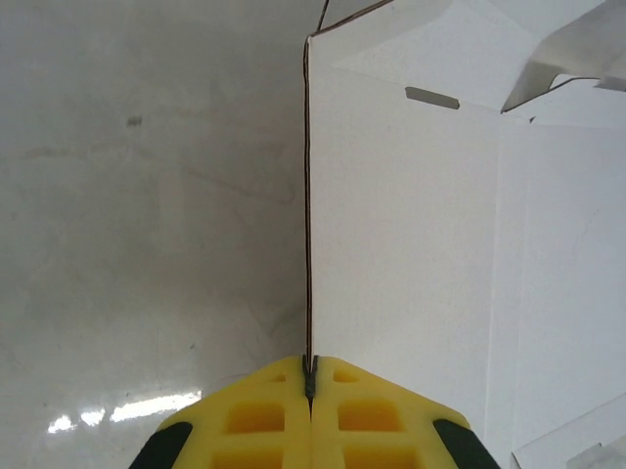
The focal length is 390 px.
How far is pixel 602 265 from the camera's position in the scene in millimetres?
243

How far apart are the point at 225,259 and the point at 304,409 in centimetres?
8.3

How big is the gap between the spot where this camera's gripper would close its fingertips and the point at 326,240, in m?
0.063

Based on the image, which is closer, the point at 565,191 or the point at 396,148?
the point at 396,148

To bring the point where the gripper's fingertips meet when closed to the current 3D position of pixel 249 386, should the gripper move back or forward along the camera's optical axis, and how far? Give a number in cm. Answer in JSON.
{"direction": "back", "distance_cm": 1.7}

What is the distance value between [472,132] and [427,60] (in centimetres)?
4.0

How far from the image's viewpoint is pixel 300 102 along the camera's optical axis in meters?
0.150

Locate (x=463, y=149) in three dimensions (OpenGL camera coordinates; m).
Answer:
(0.073, 0.041, -0.179)

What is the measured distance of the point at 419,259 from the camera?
168 millimetres

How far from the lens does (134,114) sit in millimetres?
124

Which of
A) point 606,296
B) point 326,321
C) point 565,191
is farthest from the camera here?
point 606,296

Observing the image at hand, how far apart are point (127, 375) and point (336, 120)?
0.387ft

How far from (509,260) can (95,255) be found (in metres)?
0.190

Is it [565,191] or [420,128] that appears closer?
[420,128]

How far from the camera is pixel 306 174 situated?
0.145m

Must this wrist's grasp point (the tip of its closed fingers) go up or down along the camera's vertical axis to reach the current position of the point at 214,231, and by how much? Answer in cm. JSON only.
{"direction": "up", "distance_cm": 3.7}

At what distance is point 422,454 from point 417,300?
117 mm

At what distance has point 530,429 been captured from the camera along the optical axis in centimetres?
22.5

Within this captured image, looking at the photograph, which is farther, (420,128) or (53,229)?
(420,128)

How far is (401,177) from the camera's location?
0.532 ft

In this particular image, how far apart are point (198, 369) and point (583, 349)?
240 mm

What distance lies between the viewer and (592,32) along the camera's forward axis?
0.761 ft

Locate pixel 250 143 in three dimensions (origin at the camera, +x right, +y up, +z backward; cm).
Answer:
(-2.1, 3.4, -14.2)

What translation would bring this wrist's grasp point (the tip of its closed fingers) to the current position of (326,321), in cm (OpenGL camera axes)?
(0.6, 0.2, -5.5)

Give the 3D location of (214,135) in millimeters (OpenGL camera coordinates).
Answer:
(-33, 36, -136)

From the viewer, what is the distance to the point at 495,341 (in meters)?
0.199

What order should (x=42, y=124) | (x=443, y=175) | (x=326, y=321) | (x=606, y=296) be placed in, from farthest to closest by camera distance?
(x=606, y=296) → (x=443, y=175) → (x=326, y=321) → (x=42, y=124)
